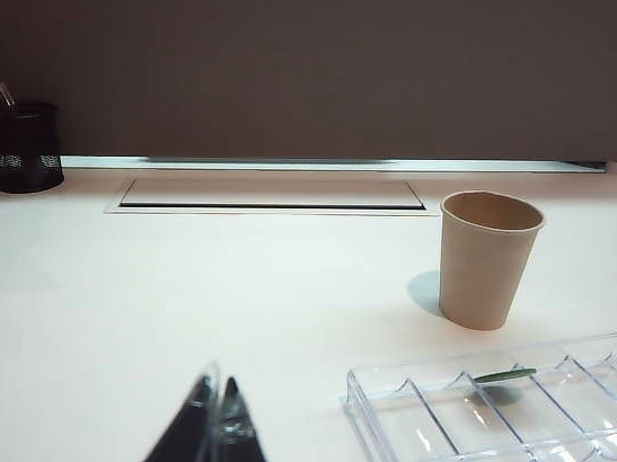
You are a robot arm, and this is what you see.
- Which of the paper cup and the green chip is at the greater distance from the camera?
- Between the paper cup and the green chip, the one lying at greater depth is the paper cup.
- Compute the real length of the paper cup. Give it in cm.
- Judging from the image, the paper cup is about 11.0 cm long.
